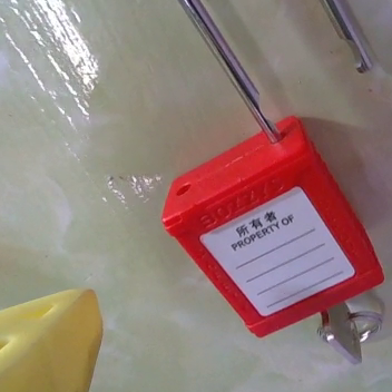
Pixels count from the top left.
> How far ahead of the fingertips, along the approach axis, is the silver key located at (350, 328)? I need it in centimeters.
2.7 cm
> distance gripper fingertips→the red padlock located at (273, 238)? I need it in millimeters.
15 mm
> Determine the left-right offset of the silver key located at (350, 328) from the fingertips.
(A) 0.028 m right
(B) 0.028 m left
A
